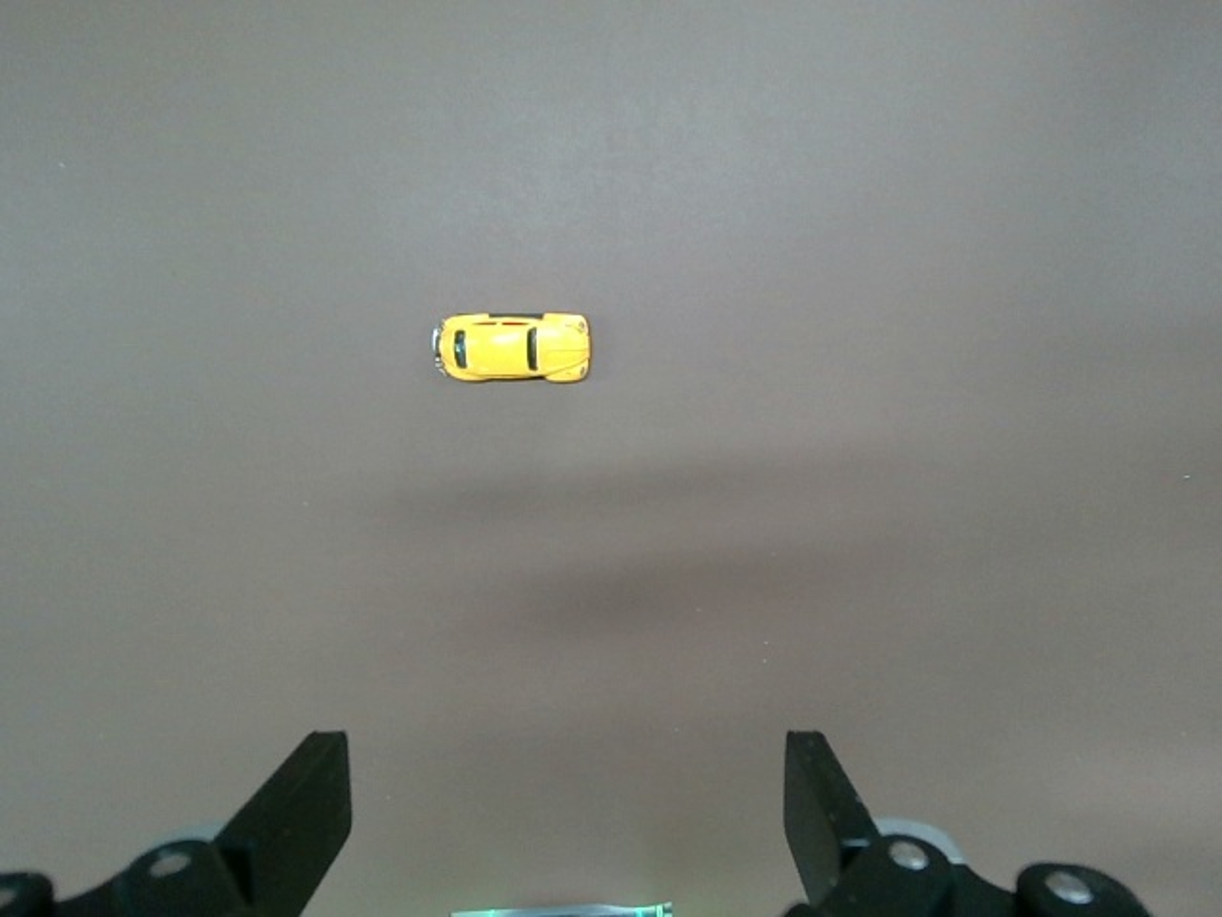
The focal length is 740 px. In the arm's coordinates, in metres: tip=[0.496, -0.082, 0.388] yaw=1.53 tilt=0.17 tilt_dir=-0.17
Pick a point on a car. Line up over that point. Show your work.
Car: at (510, 346)
Going straight down, the gripper lands at: (613, 417)
Offset right in the image ≈ -0.068 m
Offset up in the image ≈ 0.055 m
Image right, in the arm's axes = (cos(yaw), sin(yaw)) = (cos(1.53), sin(1.53)) = (0.041, 0.999)
Image up, in the arm's axes = (-sin(yaw), cos(yaw)) = (-0.999, 0.041)
Move = offset right × image right + offset up × image up = -0.068 × (0.041, 0.999) + 0.055 × (-0.999, 0.041) = (-0.058, -0.066) m
New position = tip + move = (0.496, -0.082) + (-0.058, -0.066) = (0.438, -0.148) m
Length of the move = √((-0.058)² + (-0.066)²) = 0.088 m
Already lined up (within 0.02 m)? 0.088 ≥ 0.02, so no
